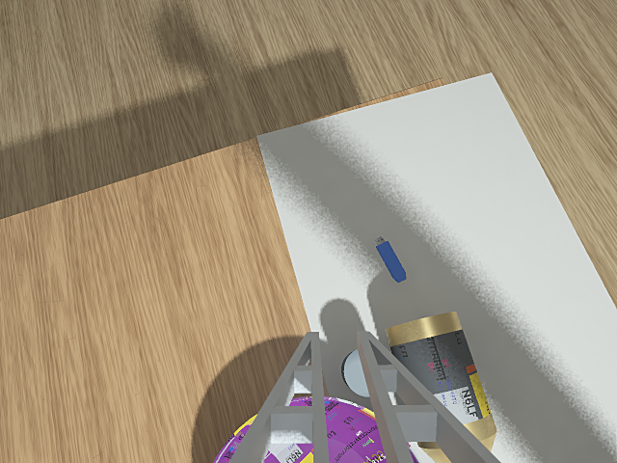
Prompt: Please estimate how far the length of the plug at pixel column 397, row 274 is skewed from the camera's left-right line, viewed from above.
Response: 65°

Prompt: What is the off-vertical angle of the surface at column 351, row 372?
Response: 90°

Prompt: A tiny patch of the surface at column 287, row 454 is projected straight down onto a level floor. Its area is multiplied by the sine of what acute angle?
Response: 90°

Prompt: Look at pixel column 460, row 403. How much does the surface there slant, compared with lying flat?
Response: 5°

